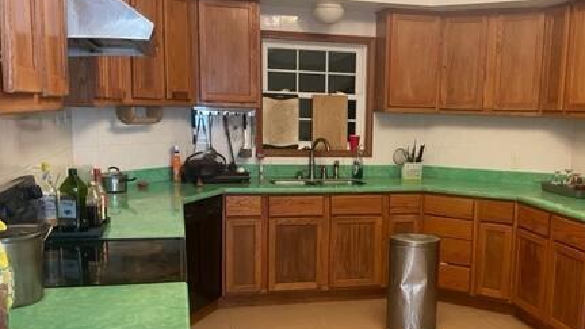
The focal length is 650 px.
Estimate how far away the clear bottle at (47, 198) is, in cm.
308.6
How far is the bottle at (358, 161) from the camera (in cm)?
542.5
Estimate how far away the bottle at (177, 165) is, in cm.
482.1
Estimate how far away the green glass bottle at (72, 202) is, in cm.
307.9
